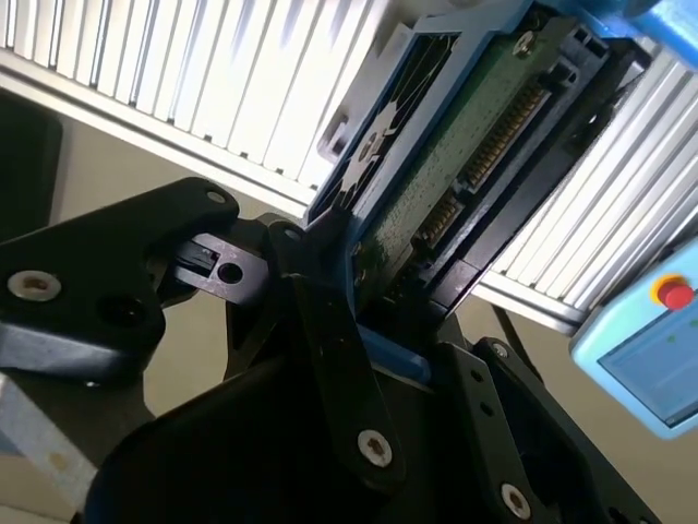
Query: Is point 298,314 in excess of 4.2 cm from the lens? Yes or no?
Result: Yes.
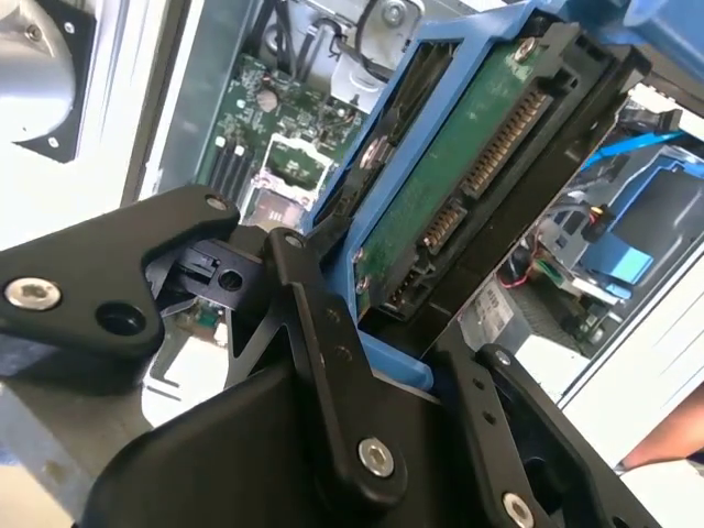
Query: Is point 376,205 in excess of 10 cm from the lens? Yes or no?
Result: Yes.
